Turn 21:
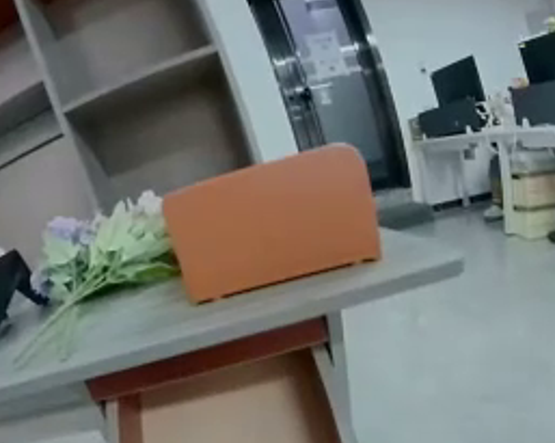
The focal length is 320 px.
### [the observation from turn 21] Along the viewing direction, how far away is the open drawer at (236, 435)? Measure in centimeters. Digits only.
23.8

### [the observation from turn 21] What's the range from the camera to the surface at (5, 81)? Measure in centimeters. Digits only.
52.0

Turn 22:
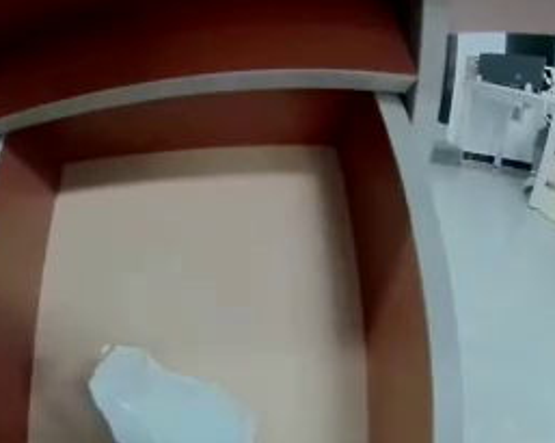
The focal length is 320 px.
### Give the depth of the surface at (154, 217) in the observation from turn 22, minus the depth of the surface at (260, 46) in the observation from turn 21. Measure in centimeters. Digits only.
-44.3

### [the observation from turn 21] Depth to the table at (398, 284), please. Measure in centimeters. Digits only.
19.7

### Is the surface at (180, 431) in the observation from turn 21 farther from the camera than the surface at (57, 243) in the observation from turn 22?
Yes.

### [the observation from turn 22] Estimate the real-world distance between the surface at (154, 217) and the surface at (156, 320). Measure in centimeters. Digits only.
5.7

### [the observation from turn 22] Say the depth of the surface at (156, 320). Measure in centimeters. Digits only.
14.3

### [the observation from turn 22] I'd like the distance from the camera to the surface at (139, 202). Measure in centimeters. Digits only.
17.2

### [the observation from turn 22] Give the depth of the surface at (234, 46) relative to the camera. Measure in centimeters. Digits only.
13.4

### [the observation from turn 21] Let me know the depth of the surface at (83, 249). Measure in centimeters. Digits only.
35.6

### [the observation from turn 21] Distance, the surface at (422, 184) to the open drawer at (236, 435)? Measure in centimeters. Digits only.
366.8

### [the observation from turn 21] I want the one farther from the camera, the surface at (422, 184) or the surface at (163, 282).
surface at (422, 184)

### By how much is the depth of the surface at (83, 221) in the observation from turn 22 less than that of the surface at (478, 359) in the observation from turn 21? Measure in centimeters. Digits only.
97.2

